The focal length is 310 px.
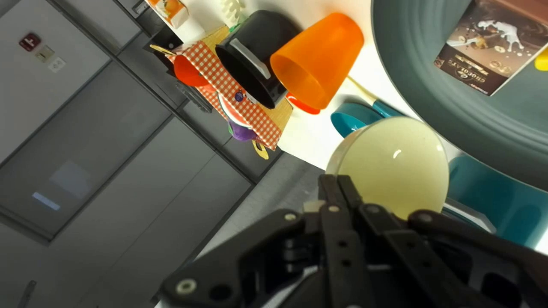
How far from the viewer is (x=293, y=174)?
1.84m

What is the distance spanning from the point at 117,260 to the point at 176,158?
3.581ft

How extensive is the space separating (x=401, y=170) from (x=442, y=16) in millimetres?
140

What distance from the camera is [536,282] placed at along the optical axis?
89mm

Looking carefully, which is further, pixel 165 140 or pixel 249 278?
pixel 165 140

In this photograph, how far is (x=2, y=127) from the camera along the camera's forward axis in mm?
2354

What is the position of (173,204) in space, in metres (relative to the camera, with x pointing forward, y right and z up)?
(3.025, -0.985, -0.476)

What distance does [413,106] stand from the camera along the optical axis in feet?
0.98

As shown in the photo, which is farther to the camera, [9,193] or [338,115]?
[9,193]

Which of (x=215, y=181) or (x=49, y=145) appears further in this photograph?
(x=215, y=181)

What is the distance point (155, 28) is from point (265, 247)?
8.762ft

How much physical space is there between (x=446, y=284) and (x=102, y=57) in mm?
2945

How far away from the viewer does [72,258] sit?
2.76 meters

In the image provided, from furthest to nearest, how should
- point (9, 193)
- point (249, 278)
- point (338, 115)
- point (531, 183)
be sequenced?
point (9, 193), point (338, 115), point (531, 183), point (249, 278)

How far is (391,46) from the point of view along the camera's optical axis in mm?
272

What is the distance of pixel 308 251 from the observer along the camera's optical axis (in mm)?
124

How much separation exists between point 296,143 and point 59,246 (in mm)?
2737

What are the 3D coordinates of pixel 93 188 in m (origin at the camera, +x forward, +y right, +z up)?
(2.736, -1.584, -0.289)

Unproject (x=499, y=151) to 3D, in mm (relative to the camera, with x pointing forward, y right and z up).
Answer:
(280, 200, 3)

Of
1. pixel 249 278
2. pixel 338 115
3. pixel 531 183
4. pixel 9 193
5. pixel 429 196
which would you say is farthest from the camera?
pixel 9 193

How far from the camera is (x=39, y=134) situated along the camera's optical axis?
97.73 inches

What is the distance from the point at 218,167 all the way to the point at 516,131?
2984mm

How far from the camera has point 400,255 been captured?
0.303ft
